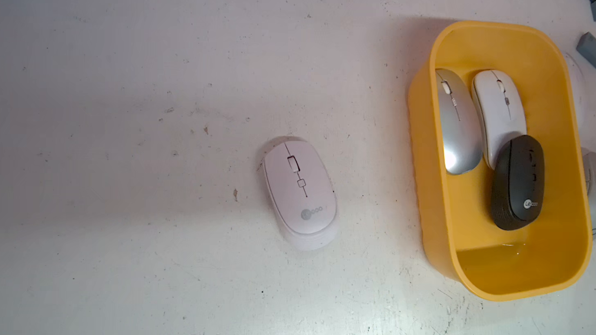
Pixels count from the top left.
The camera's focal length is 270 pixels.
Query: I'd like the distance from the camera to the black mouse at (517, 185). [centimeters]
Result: 28.8 cm.
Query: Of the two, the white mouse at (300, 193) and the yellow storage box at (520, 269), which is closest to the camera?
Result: The white mouse.
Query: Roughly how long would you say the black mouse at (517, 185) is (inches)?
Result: 3.8 in.
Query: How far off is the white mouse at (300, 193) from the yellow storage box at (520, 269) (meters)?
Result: 0.249 m.
